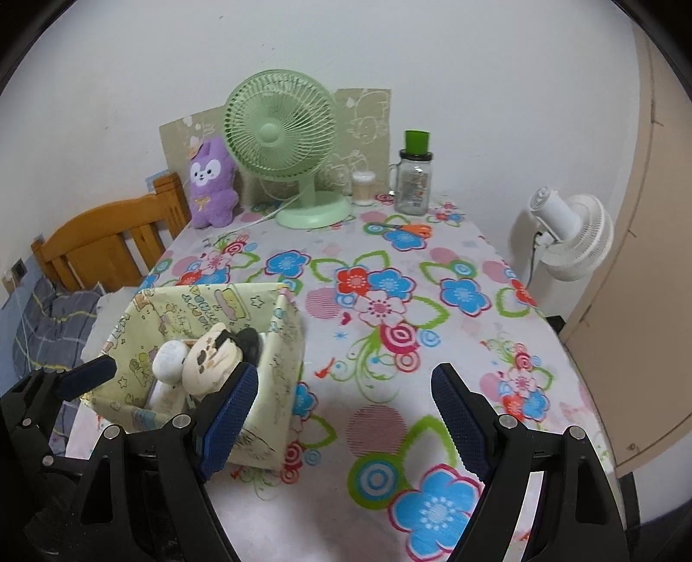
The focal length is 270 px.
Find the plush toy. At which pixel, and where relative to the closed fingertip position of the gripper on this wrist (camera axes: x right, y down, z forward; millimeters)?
(212, 186), offset (-300, -286, 388)

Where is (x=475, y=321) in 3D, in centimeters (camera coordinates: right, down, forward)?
(17.7, 3.4, 32.6)

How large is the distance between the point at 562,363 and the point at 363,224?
0.443 metres

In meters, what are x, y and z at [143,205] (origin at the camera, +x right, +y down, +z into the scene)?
(-0.570, -0.258, 0.567)

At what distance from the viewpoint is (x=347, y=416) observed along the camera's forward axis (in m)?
0.246

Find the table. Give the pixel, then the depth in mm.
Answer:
[389, 432], 230 mm

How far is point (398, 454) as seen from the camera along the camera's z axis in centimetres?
21.3

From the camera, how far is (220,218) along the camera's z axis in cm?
56.0

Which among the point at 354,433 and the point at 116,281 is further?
the point at 116,281

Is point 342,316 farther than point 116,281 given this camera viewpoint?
No

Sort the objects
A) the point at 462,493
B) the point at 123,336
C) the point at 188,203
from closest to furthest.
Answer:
the point at 462,493 → the point at 123,336 → the point at 188,203

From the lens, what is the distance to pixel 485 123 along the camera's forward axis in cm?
52.1

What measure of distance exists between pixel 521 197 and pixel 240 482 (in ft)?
3.102

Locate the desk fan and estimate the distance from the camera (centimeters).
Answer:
[281,130], 35.8 centimeters

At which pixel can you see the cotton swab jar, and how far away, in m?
[362,188], 0.581 m

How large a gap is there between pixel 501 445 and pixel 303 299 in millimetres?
329

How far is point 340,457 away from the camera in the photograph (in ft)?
0.703

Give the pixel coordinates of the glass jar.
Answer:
(414, 182)

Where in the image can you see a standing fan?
(571, 234)

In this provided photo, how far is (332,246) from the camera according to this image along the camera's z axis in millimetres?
475

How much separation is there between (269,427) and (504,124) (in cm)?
82.0

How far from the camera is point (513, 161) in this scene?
58.7 cm

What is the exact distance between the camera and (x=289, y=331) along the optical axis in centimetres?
23.7
